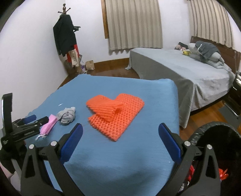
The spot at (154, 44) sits 2195 mm from the camera.
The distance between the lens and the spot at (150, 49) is 1627 mm.
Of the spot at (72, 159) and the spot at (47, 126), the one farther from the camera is the spot at (47, 126).
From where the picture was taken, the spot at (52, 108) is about 311 mm away.
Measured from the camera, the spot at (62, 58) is 1476 mm away.
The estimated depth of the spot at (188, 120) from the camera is 739 mm.
